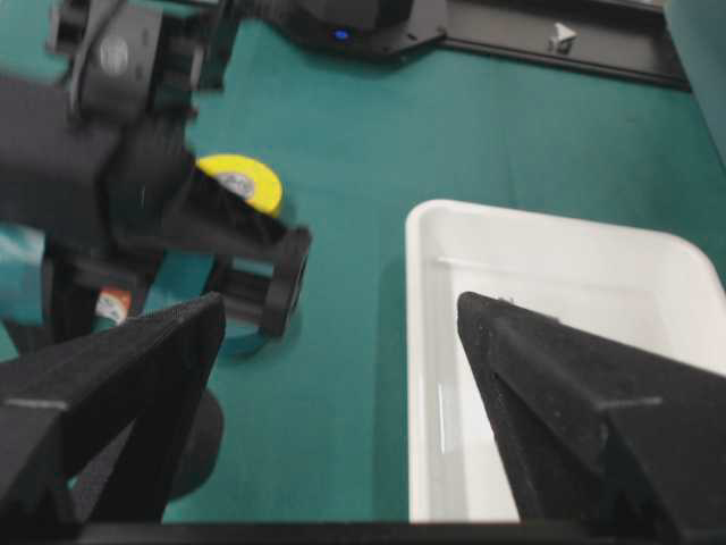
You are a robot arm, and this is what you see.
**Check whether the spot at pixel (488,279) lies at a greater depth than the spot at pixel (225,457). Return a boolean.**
True

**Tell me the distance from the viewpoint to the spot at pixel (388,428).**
Somewhere near 42.5 cm.

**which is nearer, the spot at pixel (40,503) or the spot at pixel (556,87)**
The spot at pixel (40,503) is in front.

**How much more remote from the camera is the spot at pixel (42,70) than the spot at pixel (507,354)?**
The spot at pixel (42,70) is farther by 46.7 cm.

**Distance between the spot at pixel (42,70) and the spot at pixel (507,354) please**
It comes to 57.4 cm.

